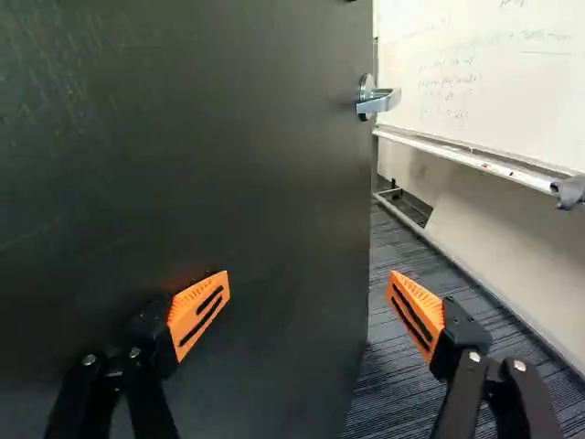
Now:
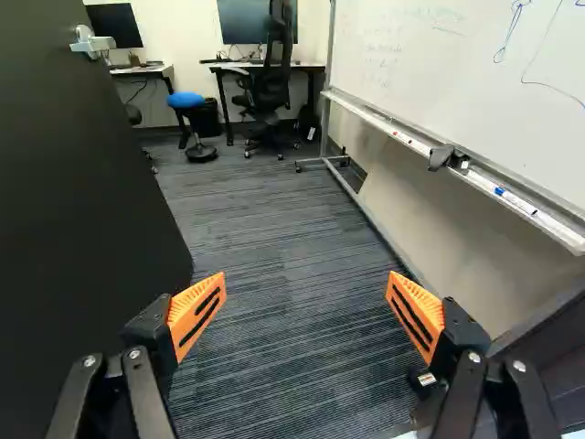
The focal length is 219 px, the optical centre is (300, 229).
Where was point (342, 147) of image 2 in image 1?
[391, 180]
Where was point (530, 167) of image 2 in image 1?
out of view
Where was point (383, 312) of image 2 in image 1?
hidden
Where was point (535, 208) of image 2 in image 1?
out of view
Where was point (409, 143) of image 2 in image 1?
[510, 175]
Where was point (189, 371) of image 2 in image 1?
out of view
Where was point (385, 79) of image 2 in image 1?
[456, 110]
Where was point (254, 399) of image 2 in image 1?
out of view
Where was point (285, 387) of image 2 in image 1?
out of view
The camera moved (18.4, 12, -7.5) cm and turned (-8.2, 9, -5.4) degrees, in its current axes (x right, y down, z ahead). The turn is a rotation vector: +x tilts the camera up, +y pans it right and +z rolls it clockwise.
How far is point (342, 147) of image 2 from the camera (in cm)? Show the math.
Match in image 1: (391, 180)
Lens distortion: small
Without the rotation = (391, 180) rotated by (8.2, -9, 5.4) degrees = (361, 157)
Shift in x = 361 − 342 = 19 px
Pixels from centre = 361 − 300 = 61 px
Depth = (focal length × move right − pixels from centre × move ahead) ÷ shift = (219 × 18.4 − 61 × (-7.5)) ÷ 19 = (4029.6 − (-457.5)) ÷ 19 = 4487.1 ÷ 19 = 236.2 cm
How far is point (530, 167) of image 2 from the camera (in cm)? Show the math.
Match in image 1: out of view, so can't triangulate
Estimated depth ≈ 54.7 cm
